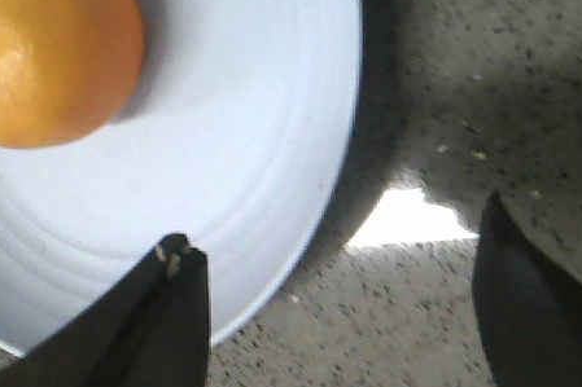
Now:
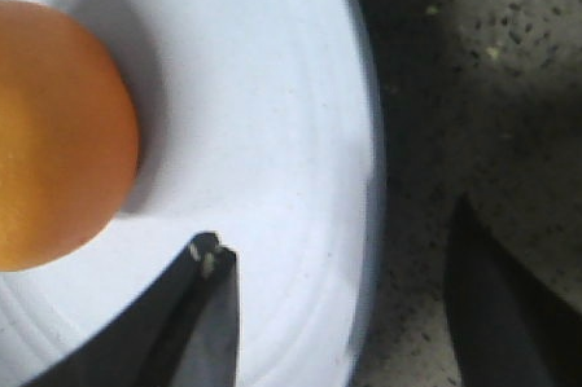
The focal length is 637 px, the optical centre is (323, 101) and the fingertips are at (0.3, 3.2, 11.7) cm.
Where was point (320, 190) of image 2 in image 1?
[300, 70]
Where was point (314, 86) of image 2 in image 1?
out of view
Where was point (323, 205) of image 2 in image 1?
[302, 80]
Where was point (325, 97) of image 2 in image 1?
out of view
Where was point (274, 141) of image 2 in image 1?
[261, 38]
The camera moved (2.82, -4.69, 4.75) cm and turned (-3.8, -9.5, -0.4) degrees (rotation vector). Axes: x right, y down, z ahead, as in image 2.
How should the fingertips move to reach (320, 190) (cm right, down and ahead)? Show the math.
Match in image 1: (300, 70)
Lens distortion: small
Without the rotation = (300, 70) rotated by (3.8, 9.5, 0.4) degrees = (407, 27)
Shift in y = 27 - 190 = -163 px
Pixels from centre = 27 - 101 = -74 px
Depth = (focal length * move down - pixels from centre * move ahead) / shift = (637 * (-4.69) - (-74) * 4.75) / (-163) = (-2987.53 - (-351.5)) / (-163) = -2636.03 / (-163) = 16.2 cm
Right of the camera = (x - centre x) * depth / focal length = (320 - 323) * 16.2 / 637 = -0.1 cm
Down from the camera = (y - centre y) * depth / focal length = (190 - 101) * 16.2 / 637 = 2.3 cm
From the fingertips = (right, down, depth) - fingertips = (-0.1, 2.3, 16.2) - (0.3, 3.2, 11.7) = (-0.4, -0.9, 4.5) cm
Would closing now pinch that exact spot? no
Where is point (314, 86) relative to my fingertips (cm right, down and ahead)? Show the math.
Match in image 1: out of view, so can't triangulate
Depth: about 15.5 cm
Right of the camera = (x - centre x) * depth / focal length = (314 - 323) * 15.5 / 637 = -0.2 cm
Down from the camera = (y - centre y) * depth / focal length = (86 - 101) * 15.5 / 637 = -0.4 cm
From the fingertips = (right, down, depth) - fingertips = (-0.2, -0.4, 15.5) - (0.3, 3.2, 11.7) = (-0.5, -3.6, 3.8) cm
Would closing now pinch that exact spot? no
